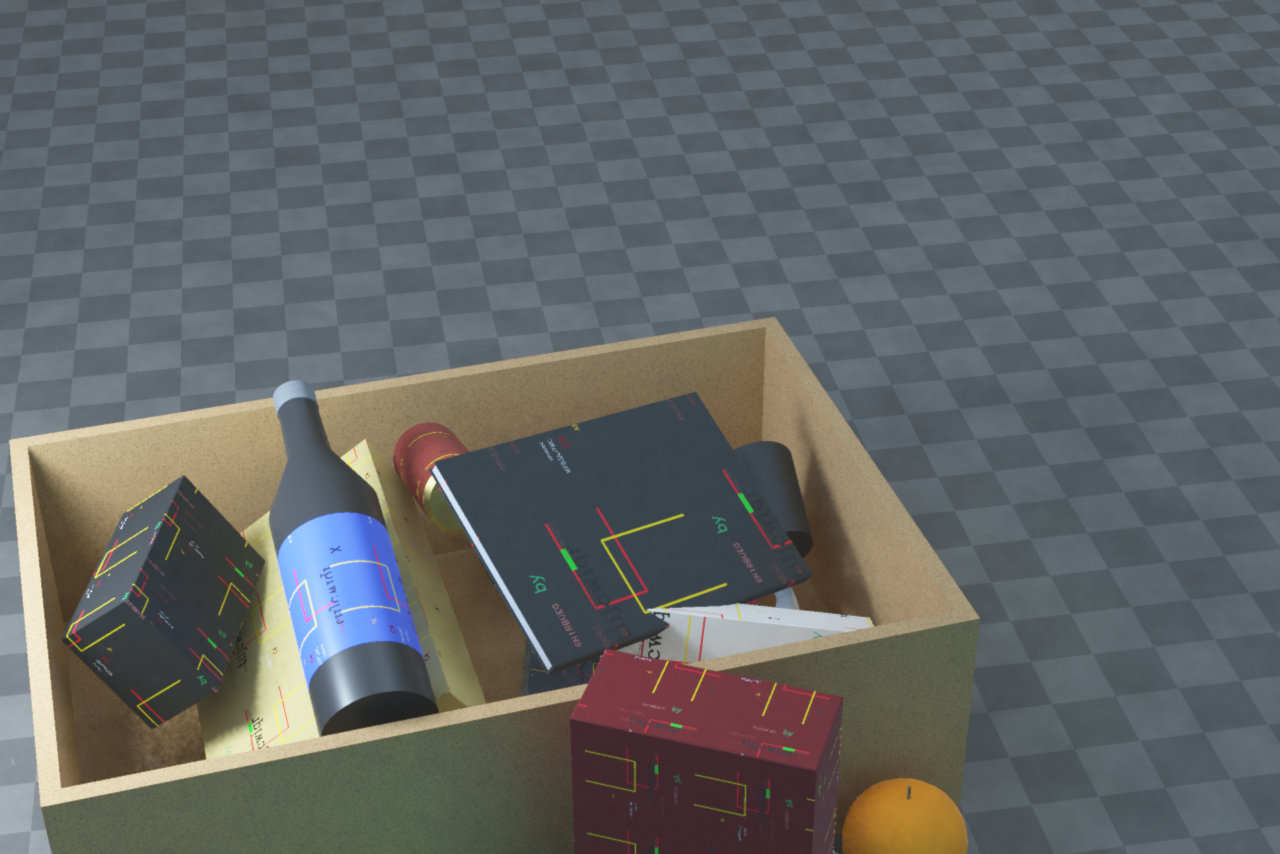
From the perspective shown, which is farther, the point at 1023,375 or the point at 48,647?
the point at 1023,375

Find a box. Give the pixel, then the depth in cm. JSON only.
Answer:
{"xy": [166, 603], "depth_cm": 142.1}

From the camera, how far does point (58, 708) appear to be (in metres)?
1.371

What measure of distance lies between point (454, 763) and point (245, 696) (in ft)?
0.735

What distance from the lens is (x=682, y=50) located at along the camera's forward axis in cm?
254.4

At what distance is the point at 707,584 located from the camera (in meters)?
1.473

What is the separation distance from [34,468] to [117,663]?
22.0 centimetres

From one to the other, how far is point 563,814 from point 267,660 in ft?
0.845

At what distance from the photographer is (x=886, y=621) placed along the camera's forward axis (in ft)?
4.988

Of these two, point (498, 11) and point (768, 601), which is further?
point (498, 11)

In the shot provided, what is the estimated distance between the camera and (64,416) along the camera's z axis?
1.890 meters

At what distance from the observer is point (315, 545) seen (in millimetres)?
1373

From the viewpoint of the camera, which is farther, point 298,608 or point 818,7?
point 818,7

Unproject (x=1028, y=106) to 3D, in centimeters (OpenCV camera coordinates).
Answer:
(44.4, -36.7, 240.9)

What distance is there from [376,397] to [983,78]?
3.671 feet

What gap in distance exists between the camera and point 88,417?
1889 millimetres

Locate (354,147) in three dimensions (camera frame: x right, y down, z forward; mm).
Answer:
(-316, -310, 2333)

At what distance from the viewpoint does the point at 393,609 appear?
53.04 inches
